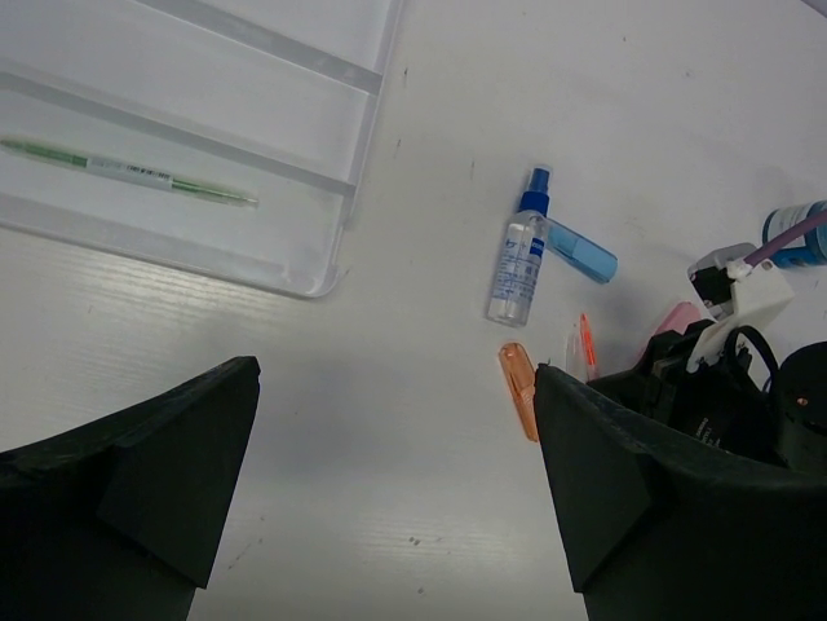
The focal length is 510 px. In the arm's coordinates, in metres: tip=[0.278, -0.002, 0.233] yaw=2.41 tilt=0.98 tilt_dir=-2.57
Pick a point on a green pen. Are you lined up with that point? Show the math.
Green pen: pixel (129, 171)
Going straight down, the gripper lands at: (290, 352)
Gap right in the picture ~ -0.103 m
Gap up in the picture ~ 0.115 m
Picture right, in the arm's axes = (cos(yaw), sin(yaw)) = (cos(2.41), sin(2.41)) = (-0.744, 0.668)
Picture up, in the arm's axes = (-sin(yaw), cos(yaw)) = (-0.668, -0.744)
Move = gap right * picture right + gap up * picture up = -0.103 * (-0.744, 0.668) + 0.115 * (-0.668, -0.744) = (0.000, -0.154) m
Target = tip + move = (0.278, -0.002) + (0.000, -0.154) = (0.278, -0.156) m
Distance to move = sqrt(0.000**2 + (-0.154)**2) = 0.154 m
Lined up (within 0.02 m)? 0.154 >= 0.02, so no
